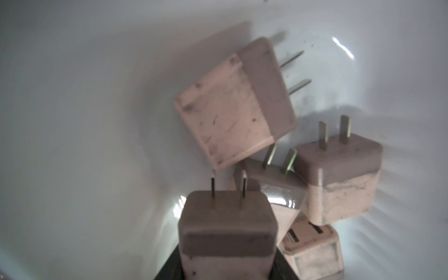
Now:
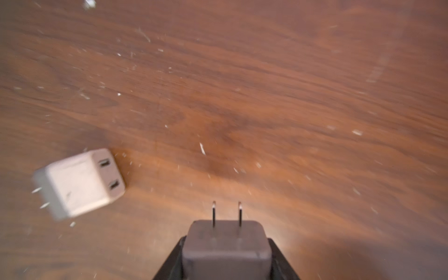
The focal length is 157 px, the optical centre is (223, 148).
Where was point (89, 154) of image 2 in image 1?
out of view
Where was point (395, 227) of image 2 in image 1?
out of view
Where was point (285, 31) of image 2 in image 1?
out of view
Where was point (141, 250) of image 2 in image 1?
out of view
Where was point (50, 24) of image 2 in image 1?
out of view
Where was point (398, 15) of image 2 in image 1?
out of view
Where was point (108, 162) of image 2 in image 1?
out of view
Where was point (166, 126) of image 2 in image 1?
out of view
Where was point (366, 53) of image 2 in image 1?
out of view
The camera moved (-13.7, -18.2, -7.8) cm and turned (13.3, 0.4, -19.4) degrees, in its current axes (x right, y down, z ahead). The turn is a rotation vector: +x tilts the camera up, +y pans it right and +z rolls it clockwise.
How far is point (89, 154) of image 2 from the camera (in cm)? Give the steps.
Same point in image 1: out of view, so can't triangulate
Depth by eye ≈ 11.8 cm
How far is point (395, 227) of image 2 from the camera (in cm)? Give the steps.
Same point in image 1: out of view, so can't triangulate
Depth by eye ≈ 15.7 cm
